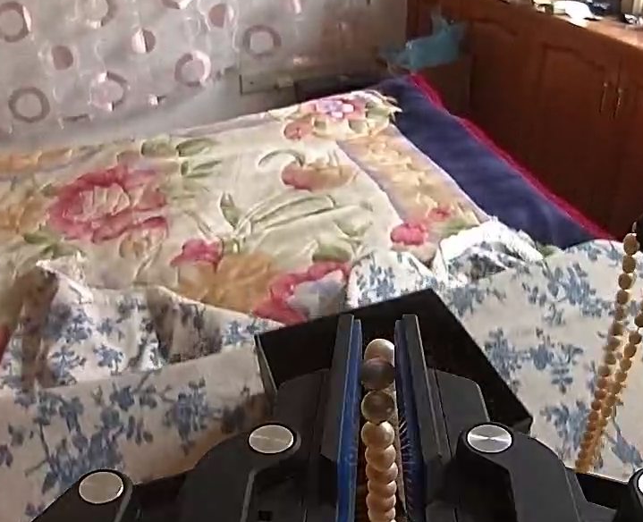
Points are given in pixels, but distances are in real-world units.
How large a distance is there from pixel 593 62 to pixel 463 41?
0.60 metres

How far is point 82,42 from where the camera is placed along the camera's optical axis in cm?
175.8

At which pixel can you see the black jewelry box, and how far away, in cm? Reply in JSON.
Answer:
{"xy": [291, 347], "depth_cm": 35.9}

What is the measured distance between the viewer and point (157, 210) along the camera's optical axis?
1099 millimetres

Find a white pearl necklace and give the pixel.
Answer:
(384,490)

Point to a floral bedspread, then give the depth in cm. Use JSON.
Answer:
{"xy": [201, 213], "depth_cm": 109.2}

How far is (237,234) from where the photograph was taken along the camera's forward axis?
3.369 ft

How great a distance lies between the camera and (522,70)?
5.494 ft

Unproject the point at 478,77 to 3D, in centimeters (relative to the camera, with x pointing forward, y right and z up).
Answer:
(189.4, 57.8, 67.5)

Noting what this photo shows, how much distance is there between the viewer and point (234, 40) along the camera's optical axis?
6.536 feet

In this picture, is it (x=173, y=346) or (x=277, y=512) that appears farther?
(x=173, y=346)

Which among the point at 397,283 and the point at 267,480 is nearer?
the point at 267,480

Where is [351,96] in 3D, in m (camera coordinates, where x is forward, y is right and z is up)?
(1.502, 0.082, 0.463)

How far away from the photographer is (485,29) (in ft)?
5.85

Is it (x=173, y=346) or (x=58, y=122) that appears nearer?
(x=173, y=346)

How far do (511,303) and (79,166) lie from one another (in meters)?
1.12

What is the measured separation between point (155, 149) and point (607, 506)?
4.371ft

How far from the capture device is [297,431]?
84 mm

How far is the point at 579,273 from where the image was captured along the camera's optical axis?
465mm

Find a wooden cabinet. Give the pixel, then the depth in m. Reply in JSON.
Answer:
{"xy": [604, 96], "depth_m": 1.396}

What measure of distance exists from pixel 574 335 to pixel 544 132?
1454mm
